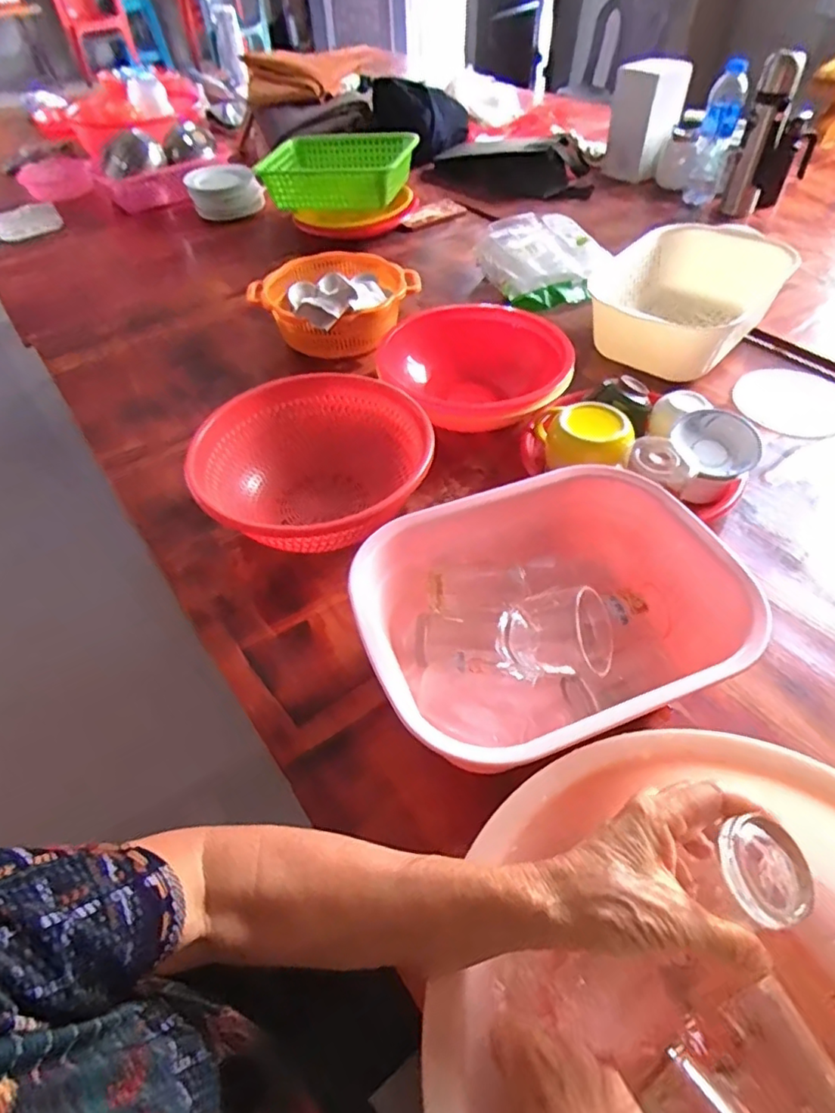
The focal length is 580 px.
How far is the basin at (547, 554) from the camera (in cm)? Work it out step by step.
Edge pixels: (375, 676), (719, 538)
True size ~ 31.9 cm
Size in the image = sqrt((719 - 375)**2 + (676 - 538)**2) = 371 px
Depth = focal length * true size / size in the image = 580 * 31.9 / 371 = 49.9 cm
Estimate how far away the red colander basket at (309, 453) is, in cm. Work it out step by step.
Edge pixels: (184, 462), (432, 462)
True size ~ 28.0 cm
Size in the image = 432 - 184 = 248 px
Depth = focal length * true size / size in the image = 580 * 28.0 / 248 = 65.5 cm
